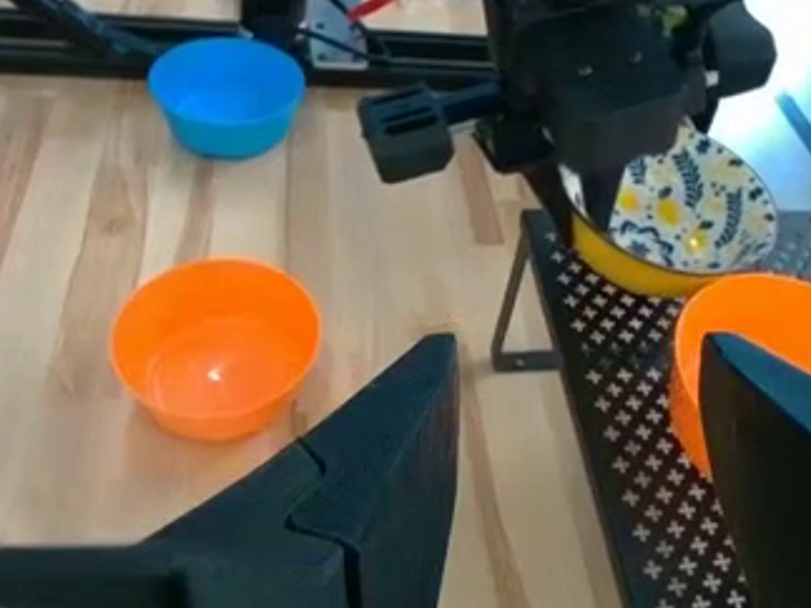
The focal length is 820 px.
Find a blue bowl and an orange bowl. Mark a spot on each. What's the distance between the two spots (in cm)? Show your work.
Blue bowl: pixel (227, 84), depth ≈ 69.5 cm
Orange bowl: pixel (214, 330), depth ≈ 52.7 cm
Gap across the image ≈ 19.8 cm
Depth gap = 69.5 - 52.7 = 16.8 cm
Distance = √(gap across the image² + depth gap²) = √(19.8² + 16.8²) = 26.0 cm
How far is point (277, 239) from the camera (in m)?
0.607
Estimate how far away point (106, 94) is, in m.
0.686
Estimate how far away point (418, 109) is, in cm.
34.8
